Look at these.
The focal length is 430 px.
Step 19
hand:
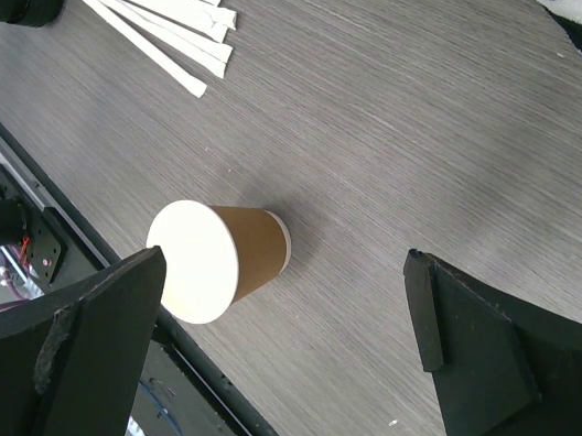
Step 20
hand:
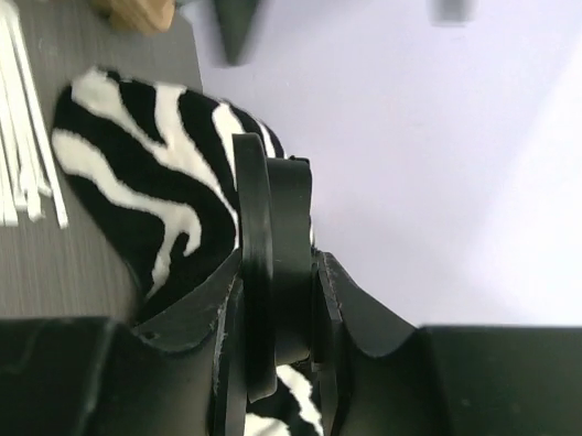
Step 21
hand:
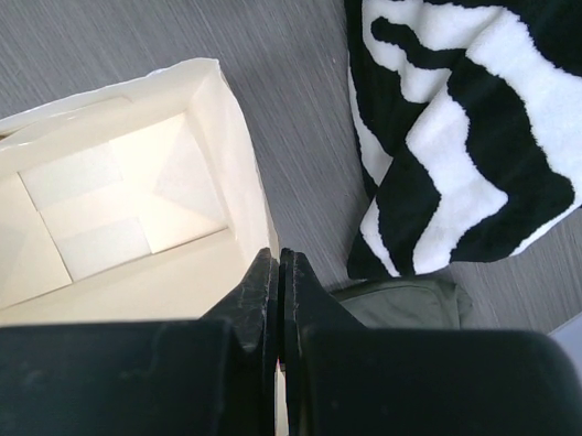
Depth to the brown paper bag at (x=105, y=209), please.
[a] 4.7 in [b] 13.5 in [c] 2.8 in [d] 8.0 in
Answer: [b]
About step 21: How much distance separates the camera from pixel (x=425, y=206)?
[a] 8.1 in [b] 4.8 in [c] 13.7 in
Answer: [c]
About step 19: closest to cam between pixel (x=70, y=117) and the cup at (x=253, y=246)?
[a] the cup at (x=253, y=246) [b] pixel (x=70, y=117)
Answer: [a]
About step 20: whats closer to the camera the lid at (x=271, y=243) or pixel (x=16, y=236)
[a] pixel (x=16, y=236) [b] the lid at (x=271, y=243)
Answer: [b]
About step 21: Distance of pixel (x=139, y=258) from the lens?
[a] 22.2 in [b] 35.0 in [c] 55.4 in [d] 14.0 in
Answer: [d]
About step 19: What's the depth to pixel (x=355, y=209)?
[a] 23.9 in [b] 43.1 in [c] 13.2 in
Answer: [c]
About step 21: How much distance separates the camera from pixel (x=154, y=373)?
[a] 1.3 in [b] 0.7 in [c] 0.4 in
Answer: [a]
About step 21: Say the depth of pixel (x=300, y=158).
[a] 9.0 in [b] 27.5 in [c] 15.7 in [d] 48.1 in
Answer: [c]
